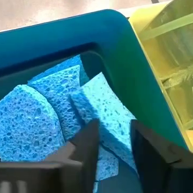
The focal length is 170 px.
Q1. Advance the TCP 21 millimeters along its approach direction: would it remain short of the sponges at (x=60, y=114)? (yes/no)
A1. yes

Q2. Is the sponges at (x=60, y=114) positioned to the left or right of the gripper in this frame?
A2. left

